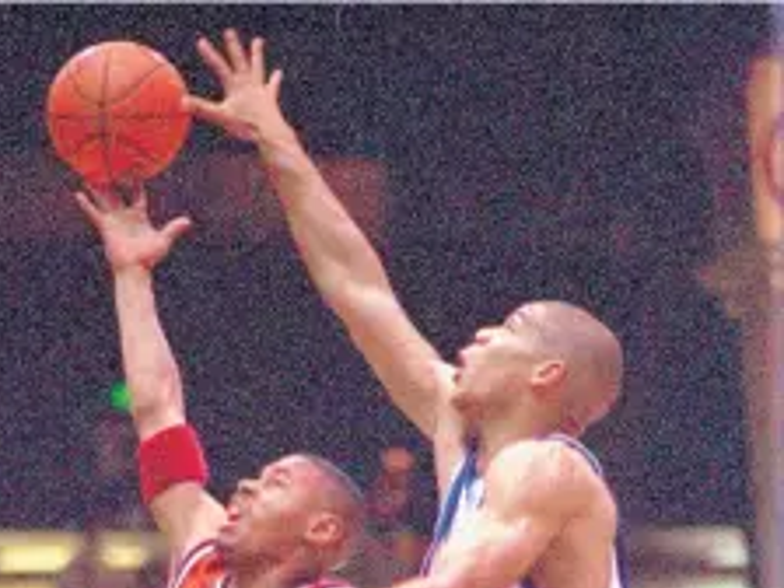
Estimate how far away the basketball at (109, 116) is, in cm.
917.2
